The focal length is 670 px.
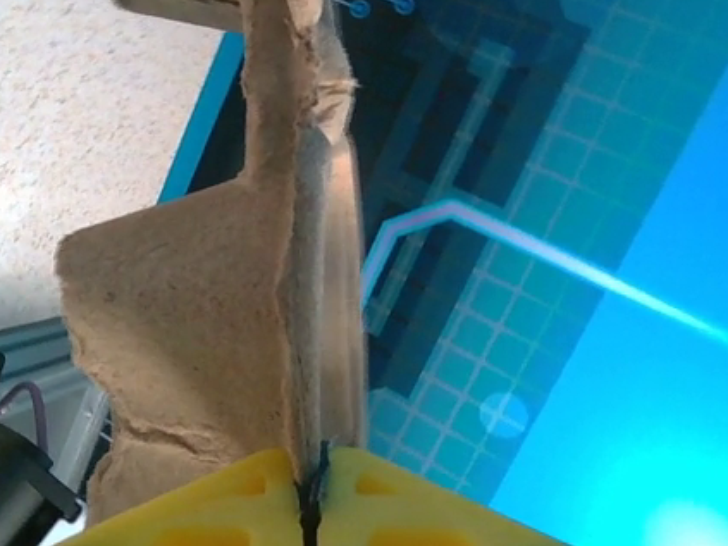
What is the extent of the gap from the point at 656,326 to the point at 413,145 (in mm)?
266

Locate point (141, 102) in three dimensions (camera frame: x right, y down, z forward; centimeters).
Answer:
(-18.5, -14.2, 53.7)

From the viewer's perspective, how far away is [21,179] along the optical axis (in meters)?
0.449

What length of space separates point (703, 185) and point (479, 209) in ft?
0.606

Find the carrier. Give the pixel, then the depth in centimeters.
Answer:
(190, 300), 9.9 centimeters

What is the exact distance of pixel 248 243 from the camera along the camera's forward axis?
9.3cm

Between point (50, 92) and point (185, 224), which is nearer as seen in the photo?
point (185, 224)

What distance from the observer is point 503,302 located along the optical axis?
0.635 metres

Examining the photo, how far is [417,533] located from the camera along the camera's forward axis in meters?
0.071

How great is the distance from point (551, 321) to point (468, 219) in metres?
0.118

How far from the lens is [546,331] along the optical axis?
0.628 m

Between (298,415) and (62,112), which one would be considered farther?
(62,112)

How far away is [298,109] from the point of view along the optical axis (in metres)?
0.089

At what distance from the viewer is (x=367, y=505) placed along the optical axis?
0.074m

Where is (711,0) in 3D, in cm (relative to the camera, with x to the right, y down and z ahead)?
(29.0, -22.8, 57.4)

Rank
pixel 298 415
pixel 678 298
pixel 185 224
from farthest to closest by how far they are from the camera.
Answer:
pixel 678 298
pixel 185 224
pixel 298 415

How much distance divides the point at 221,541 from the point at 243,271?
3.6cm

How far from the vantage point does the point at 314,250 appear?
80 mm
